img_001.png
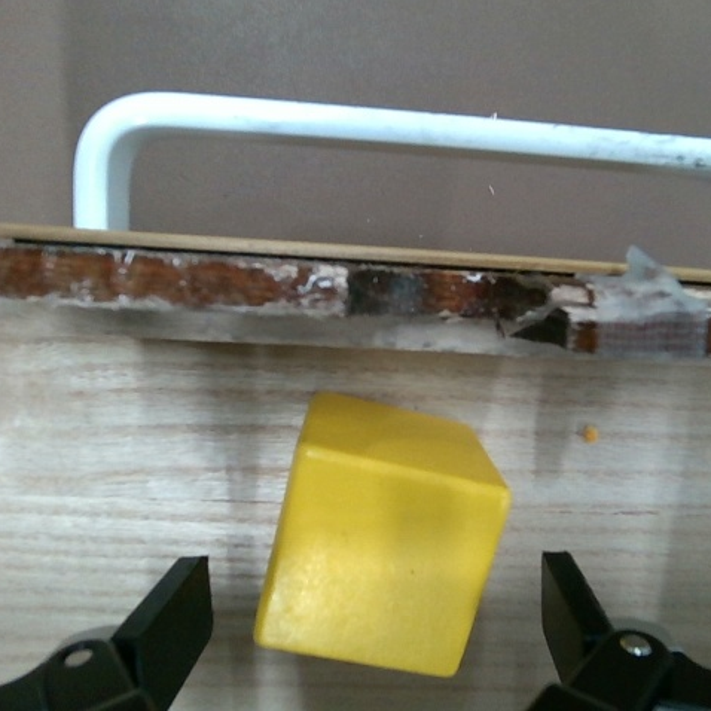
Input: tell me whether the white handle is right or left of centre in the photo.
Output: left
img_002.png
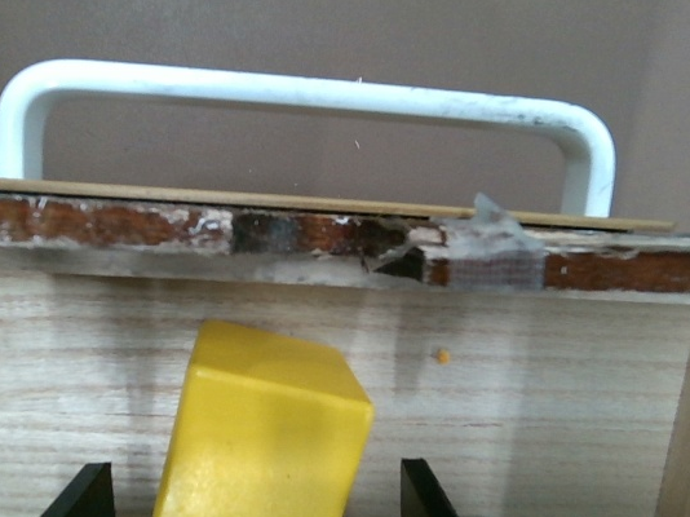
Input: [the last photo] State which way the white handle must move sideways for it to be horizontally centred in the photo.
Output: right
